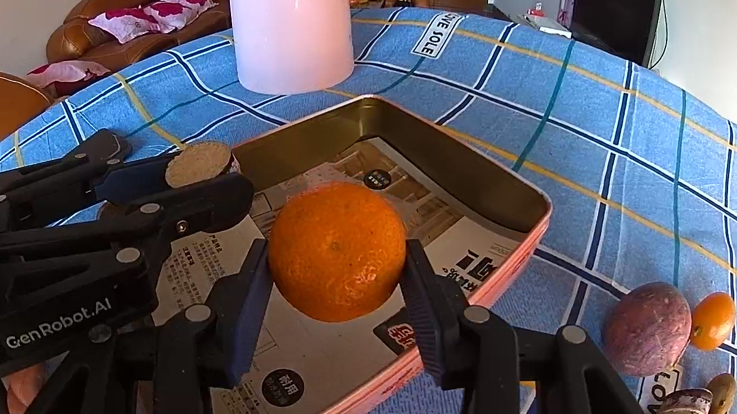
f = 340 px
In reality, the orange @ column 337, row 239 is 4.3 cm wide.
